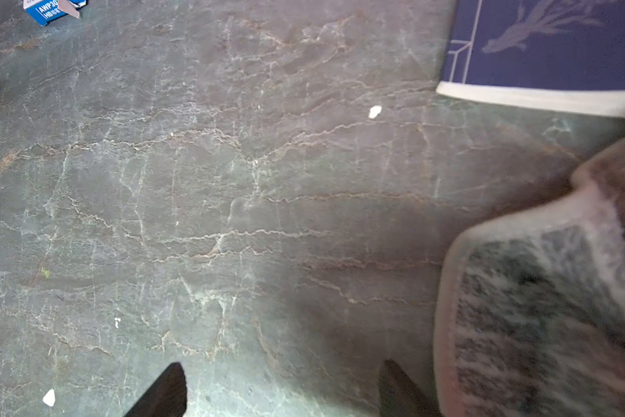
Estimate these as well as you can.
If we only count the gripper's forward direction, how far is the dark blue book at (576,39) from the fingertips, in centimeters? No need to be exact. Spell it out.
Answer:
Eight centimetres.
how much sideways and how much vertical for the gripper to target the dark blue book at (576,39)
Measure in centimeters. No need to be exact. Spell it out.
Answer:
Right: twelve centimetres / up: ten centimetres.
